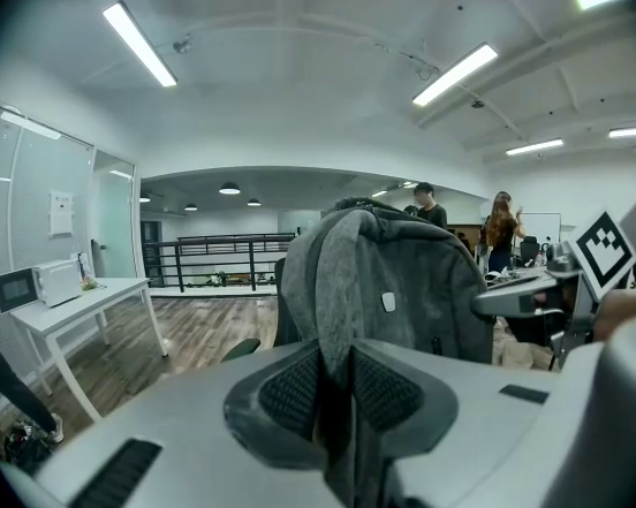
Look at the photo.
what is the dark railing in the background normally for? it's there to keep people from falling over the edge.
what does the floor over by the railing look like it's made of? it looks like wood planks or a wood-look laminate.
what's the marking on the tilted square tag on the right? a black and white blocky pattern
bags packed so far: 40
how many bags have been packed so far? 40 bags have been packed so far.
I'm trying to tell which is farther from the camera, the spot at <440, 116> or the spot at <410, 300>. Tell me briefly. It would be the spot at <440, 116>.
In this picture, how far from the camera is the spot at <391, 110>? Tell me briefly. Roughly 2.92 m from the viewpoint.
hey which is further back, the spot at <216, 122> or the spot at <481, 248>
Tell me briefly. Farther: the spot at <481, 248>
